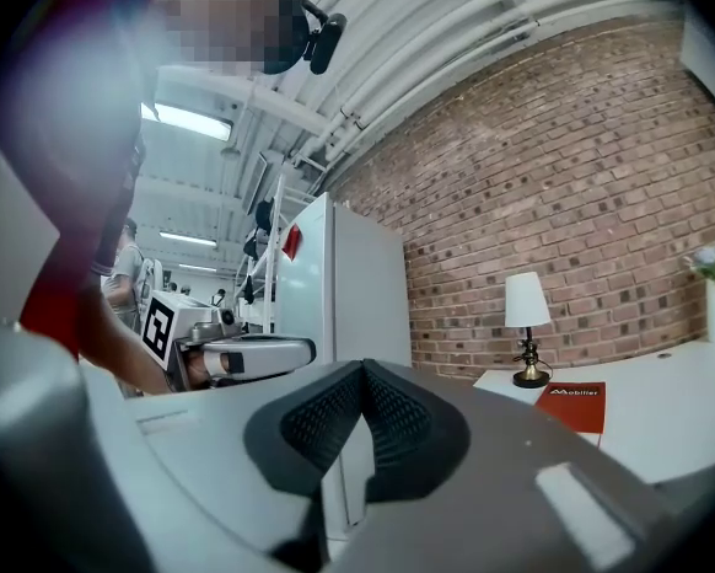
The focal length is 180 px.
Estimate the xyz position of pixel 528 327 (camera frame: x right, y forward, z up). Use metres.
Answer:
(0.576, 0.483, -0.152)

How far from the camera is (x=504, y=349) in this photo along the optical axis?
2.123 feet

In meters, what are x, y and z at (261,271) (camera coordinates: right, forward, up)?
(-0.805, 1.442, 0.119)

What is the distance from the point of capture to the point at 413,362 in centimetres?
100.8

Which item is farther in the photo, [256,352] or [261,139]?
[261,139]

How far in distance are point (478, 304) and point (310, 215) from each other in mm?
855

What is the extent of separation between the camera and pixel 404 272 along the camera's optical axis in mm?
1006

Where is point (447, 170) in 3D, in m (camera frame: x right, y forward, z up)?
(0.522, 0.877, 0.666)

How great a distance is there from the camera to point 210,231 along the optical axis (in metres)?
3.53

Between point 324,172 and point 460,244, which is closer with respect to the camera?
point 460,244

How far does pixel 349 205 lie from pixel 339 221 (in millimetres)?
1017

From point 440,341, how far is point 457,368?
160mm

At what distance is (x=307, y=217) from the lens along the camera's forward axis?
76.0 cm

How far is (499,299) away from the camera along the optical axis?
683 mm

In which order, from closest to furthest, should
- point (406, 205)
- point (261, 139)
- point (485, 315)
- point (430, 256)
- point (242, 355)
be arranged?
point (242, 355) < point (485, 315) < point (430, 256) < point (406, 205) < point (261, 139)

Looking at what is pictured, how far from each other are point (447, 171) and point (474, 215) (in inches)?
13.28

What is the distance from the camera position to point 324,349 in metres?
0.58

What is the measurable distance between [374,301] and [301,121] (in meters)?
1.73

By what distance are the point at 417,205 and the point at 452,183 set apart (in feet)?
0.83

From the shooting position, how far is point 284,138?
5.279 ft

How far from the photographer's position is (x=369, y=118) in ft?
3.61

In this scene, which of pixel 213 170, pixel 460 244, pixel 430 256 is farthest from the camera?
pixel 213 170

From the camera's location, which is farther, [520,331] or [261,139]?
[261,139]
